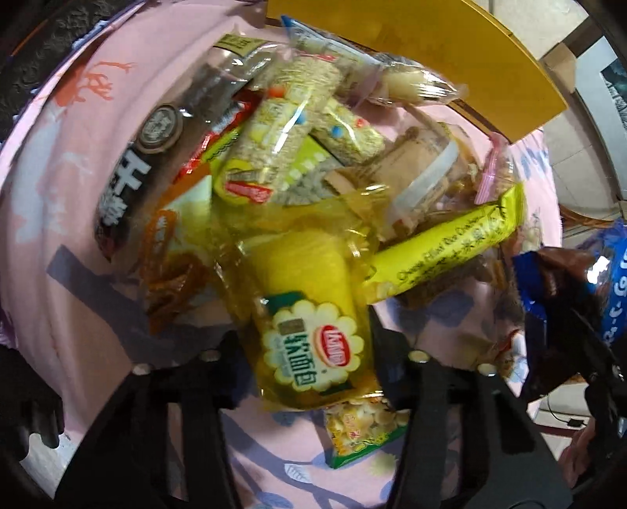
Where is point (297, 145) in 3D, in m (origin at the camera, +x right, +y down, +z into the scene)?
(-0.008, -0.049, 0.108)

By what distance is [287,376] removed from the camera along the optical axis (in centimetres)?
8.0

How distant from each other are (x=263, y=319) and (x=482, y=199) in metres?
0.163

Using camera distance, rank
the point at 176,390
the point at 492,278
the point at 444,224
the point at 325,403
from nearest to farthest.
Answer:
the point at 176,390 → the point at 325,403 → the point at 444,224 → the point at 492,278

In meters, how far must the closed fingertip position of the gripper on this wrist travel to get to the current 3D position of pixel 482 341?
0.152

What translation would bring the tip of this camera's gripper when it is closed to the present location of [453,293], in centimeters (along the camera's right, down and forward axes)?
(10.6, -0.1, 2.6)

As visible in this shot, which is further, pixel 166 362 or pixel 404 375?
pixel 166 362

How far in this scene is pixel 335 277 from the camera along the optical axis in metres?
0.083

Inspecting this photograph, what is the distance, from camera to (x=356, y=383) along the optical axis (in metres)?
0.083

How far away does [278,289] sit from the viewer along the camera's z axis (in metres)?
0.080

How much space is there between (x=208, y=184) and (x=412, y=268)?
10.2 centimetres

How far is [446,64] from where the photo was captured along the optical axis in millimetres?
155

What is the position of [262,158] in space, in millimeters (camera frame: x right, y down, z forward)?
(-23, -40, 101)

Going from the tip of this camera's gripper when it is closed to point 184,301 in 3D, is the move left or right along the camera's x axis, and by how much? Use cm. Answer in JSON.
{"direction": "left", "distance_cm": 5.7}

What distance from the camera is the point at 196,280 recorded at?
0.093m

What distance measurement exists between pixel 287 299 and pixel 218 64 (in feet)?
0.383

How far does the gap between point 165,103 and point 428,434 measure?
0.160m

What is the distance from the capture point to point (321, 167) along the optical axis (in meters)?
0.132

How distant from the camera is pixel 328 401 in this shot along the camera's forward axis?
83mm

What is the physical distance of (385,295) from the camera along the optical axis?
0.108 m

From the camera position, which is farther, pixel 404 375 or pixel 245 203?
pixel 245 203

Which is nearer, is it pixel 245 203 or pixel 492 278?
pixel 245 203

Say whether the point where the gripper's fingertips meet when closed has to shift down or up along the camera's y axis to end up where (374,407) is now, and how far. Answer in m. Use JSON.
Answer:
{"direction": "down", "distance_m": 0.057}

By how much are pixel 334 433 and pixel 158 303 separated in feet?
0.373

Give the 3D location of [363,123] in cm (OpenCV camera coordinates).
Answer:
(3.2, -8.0, 13.8)

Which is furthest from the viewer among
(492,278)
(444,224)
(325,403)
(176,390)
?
(492,278)

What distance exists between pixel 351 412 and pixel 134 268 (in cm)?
15.1
